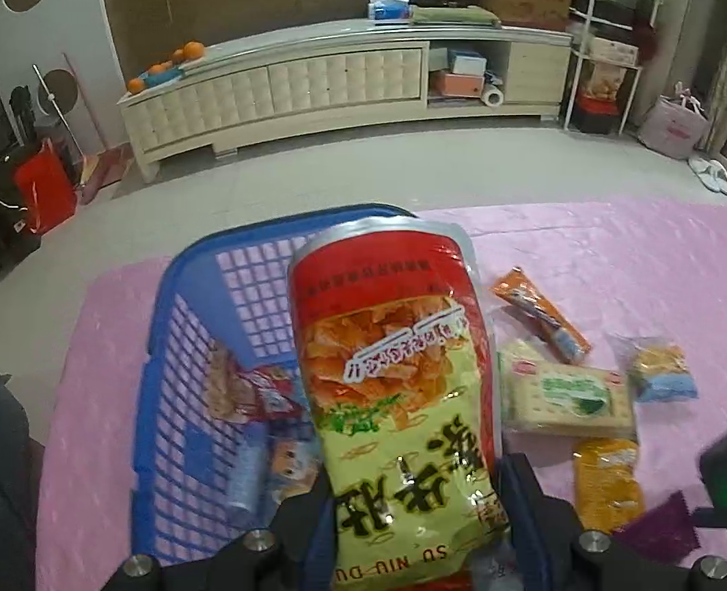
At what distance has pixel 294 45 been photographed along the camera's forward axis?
1.226 m

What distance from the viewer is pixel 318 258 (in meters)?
0.118

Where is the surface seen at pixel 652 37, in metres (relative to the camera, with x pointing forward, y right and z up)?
(1.140, 1.071, 1.097)

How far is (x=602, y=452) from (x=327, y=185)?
1180 mm

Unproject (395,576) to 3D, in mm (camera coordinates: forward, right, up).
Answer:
(83, 6, -66)

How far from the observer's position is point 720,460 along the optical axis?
13.0 centimetres

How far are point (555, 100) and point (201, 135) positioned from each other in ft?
4.566

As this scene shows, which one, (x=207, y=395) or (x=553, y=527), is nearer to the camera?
(x=553, y=527)

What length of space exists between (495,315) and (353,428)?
0.962 feet

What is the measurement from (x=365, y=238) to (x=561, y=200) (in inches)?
50.34

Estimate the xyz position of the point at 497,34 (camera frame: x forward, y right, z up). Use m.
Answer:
(1.255, 0.438, 0.968)

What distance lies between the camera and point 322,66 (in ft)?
4.274

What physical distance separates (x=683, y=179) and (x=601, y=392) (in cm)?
164.1

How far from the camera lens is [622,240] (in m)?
0.428

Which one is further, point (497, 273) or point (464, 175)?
point (464, 175)

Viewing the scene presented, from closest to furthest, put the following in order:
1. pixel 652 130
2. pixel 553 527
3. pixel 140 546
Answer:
pixel 553 527
pixel 140 546
pixel 652 130

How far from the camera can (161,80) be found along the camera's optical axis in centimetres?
124.7

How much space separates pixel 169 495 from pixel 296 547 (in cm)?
14.8

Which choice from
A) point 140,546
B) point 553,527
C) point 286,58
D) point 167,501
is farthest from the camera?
point 286,58

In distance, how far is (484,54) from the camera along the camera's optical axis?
1.403 m

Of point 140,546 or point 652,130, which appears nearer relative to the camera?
point 140,546

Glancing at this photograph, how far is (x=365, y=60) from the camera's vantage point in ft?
4.293

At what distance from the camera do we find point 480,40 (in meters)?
1.342
